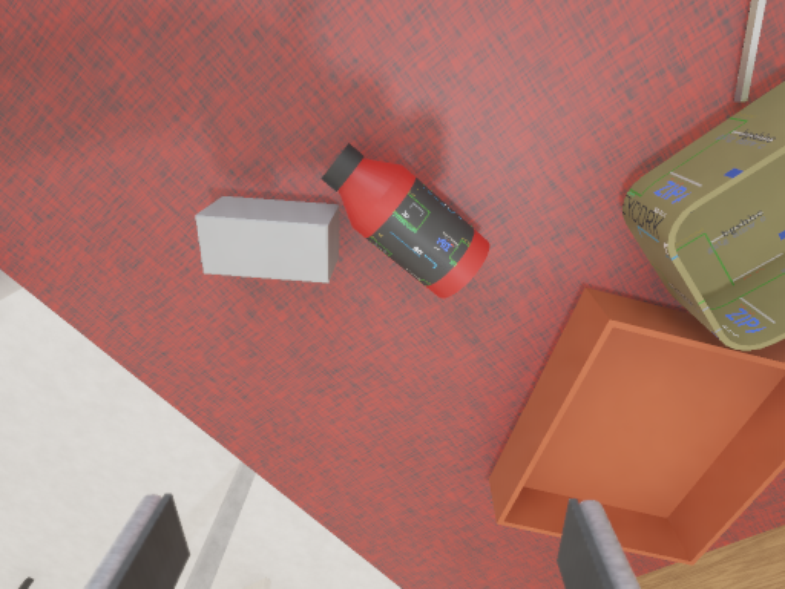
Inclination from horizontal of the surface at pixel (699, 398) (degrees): 0
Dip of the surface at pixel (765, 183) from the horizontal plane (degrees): 0
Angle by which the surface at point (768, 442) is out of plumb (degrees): 0
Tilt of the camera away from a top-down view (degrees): 27
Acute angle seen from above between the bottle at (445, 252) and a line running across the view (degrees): 40
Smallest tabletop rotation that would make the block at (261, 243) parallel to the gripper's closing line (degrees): 5
